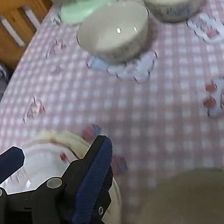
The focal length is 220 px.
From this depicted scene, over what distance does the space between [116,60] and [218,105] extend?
177mm

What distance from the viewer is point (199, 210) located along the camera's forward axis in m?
0.18

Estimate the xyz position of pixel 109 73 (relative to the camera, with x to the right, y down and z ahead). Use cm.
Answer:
(-0.5, -6.6, 37.6)

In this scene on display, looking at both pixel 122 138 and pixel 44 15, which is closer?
pixel 122 138

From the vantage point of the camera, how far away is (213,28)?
1.111 ft

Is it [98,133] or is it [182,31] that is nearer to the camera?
[98,133]

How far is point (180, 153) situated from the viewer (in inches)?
10.47

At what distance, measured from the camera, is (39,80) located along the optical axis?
44.1 cm

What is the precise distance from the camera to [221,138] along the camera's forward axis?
25.1cm

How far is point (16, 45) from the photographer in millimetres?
900

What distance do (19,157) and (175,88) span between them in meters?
0.24

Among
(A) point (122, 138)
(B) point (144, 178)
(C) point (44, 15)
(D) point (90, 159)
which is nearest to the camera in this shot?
(D) point (90, 159)

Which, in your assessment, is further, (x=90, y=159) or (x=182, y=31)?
(x=182, y=31)

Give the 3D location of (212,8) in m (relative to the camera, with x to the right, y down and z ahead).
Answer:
(0.196, -0.210, 0.366)

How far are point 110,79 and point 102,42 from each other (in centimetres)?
7.2

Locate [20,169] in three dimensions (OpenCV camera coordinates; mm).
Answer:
(-142, 87, 298)

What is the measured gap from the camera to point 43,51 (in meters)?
0.49

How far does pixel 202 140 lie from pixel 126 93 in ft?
0.46

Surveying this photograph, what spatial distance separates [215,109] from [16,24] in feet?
2.63

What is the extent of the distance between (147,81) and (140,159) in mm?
126

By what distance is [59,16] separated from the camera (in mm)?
548

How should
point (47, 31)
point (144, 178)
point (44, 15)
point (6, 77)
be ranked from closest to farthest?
point (144, 178), point (47, 31), point (44, 15), point (6, 77)

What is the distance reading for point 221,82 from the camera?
28.7cm
